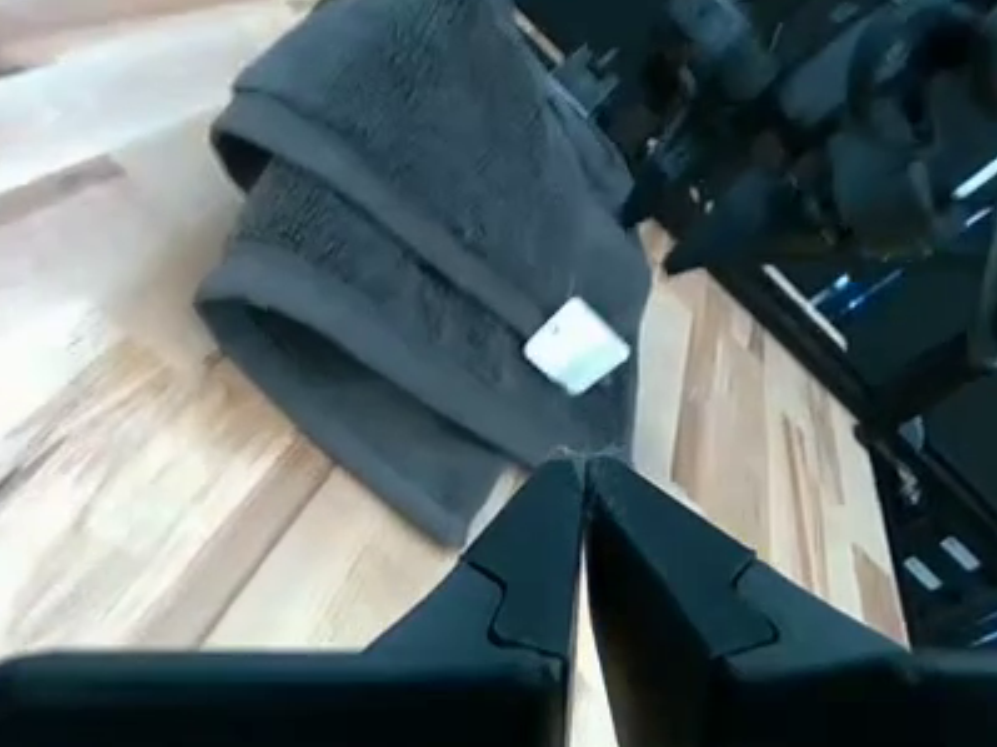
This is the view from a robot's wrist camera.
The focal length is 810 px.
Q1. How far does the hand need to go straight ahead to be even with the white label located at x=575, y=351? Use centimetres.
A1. About 22.8 centimetres, forward only.

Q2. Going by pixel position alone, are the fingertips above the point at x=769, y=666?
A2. Yes.

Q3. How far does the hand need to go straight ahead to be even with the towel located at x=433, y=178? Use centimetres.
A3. About 20.6 centimetres, forward only.

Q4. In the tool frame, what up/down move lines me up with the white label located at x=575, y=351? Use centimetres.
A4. The gripper should go 5.8 centimetres down.

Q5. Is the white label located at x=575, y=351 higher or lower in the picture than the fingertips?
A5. The white label located at x=575, y=351 is higher in the picture.

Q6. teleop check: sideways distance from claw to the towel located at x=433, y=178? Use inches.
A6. Looks like 1.6 inches left.

